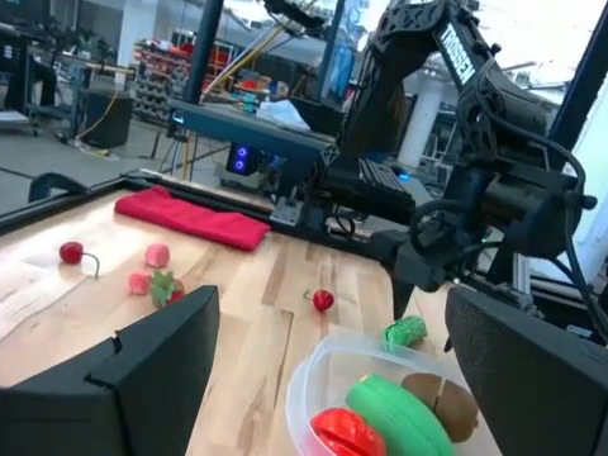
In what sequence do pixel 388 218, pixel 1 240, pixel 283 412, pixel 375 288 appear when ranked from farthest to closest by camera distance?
pixel 388 218
pixel 375 288
pixel 1 240
pixel 283 412

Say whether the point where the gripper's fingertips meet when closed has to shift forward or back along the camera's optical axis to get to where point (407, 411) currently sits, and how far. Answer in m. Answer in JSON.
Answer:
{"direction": "forward", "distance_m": 0.203}

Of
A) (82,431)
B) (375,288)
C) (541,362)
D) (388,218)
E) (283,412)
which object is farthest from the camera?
(388,218)

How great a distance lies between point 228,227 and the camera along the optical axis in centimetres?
74.3

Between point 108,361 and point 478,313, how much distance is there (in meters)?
0.07

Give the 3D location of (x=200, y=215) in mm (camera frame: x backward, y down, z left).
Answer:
(-762, -22, 193)

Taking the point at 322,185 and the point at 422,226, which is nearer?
the point at 422,226

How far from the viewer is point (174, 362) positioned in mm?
75

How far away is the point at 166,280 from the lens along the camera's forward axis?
462 mm

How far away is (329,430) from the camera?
0.27 meters

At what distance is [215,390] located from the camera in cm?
35.2

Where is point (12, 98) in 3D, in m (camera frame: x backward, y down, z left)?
(-4.066, -1.312, 2.952)

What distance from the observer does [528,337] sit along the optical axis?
0.08 metres

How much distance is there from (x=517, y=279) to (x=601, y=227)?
3529 mm

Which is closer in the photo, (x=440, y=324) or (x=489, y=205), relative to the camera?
(x=489, y=205)

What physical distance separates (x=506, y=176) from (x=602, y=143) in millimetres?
3878

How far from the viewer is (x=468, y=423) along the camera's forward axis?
1.109 feet

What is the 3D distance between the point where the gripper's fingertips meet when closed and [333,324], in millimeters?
440

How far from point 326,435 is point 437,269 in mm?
204

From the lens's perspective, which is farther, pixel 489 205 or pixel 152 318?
pixel 489 205

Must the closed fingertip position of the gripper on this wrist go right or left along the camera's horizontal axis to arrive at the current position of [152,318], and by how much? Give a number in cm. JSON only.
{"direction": "left", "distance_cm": 3.9}

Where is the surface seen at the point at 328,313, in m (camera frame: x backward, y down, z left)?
(-0.564, 0.118, -0.034)

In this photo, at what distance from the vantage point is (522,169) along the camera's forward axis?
37.9 cm

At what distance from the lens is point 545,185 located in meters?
0.36

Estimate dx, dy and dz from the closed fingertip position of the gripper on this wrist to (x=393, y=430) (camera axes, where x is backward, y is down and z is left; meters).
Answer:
(-0.191, 0.129, -0.058)

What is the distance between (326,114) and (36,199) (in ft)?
3.31

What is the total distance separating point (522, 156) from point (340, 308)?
30.9 cm
